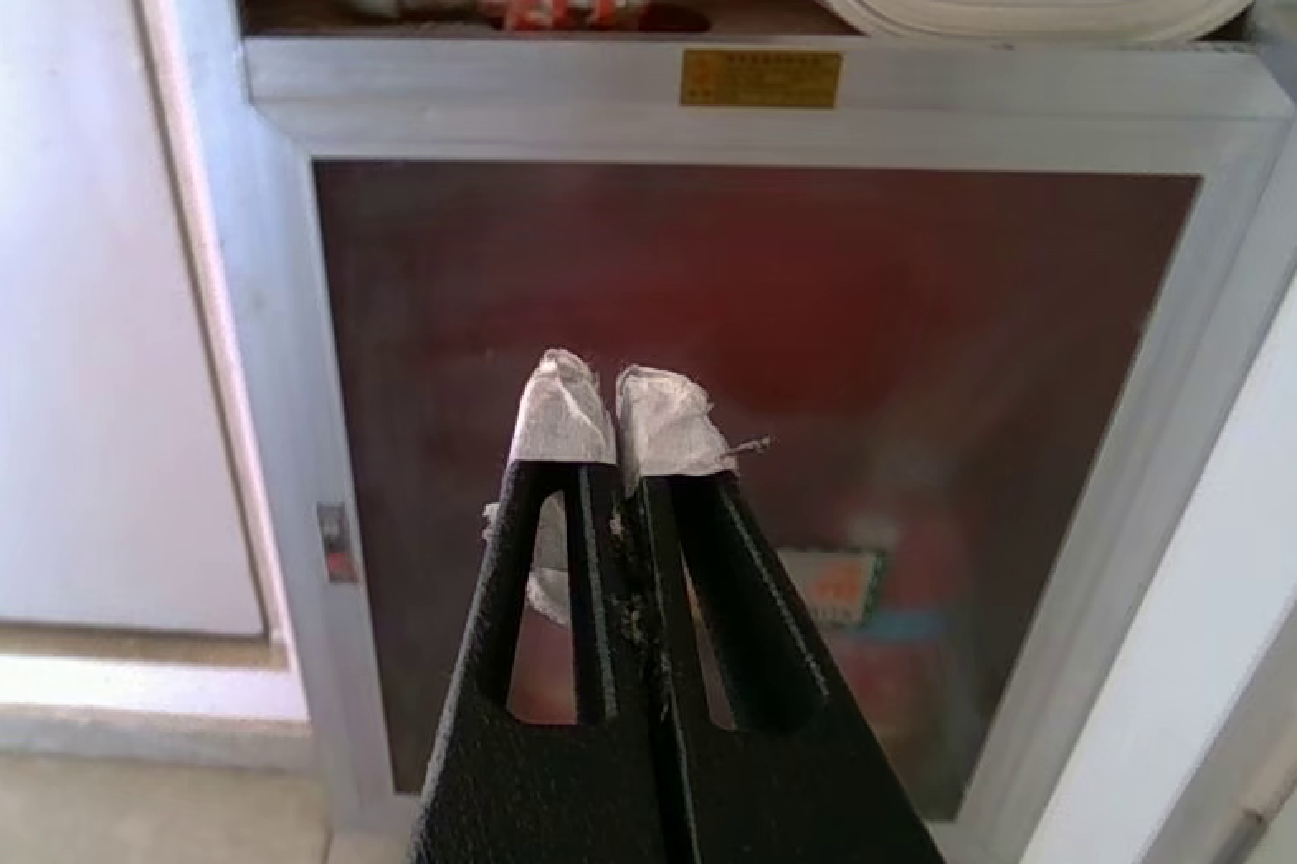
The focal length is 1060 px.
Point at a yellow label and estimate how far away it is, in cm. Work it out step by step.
Position in the image: (739, 76)
Edge pixels: (681, 77), (838, 79)
Size in pixels = sqrt((838 - 681)^2 + (79 - 77)^2) = 157 px
True size ≈ 9.3 cm
Distance from the camera = focal length * true size / size in pixels = 1060 * 9.3 / 157 = 62.8 cm
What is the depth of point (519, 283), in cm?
72.4
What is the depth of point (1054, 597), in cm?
84.7
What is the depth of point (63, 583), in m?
1.281
